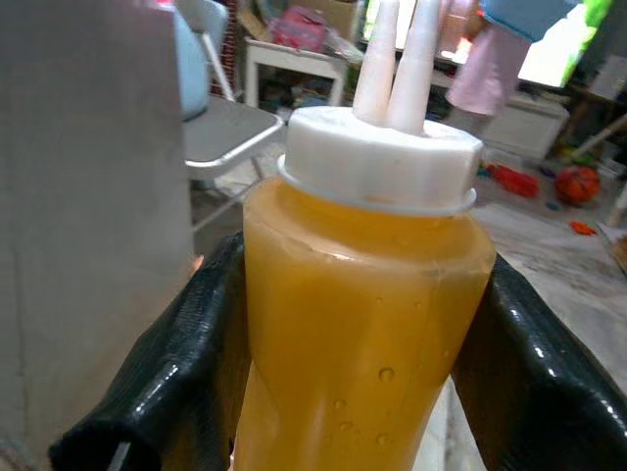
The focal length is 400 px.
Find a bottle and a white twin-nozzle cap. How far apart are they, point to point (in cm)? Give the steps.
Bottle: at (370, 259), depth: about 5.9 cm
White twin-nozzle cap: at (373, 156), depth: about 5.7 cm
Difference in the image plane: about 1.5 cm
Depth difference = 5.9 - 5.7 = 0.2 cm
Distance = sqrt(difference in the image plane^2 + depth difference^2) = sqrt(1.5^2 + 0.2^2) = 1.5 cm
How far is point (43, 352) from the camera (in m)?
0.44
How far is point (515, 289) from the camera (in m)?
0.07
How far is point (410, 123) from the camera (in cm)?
6.4
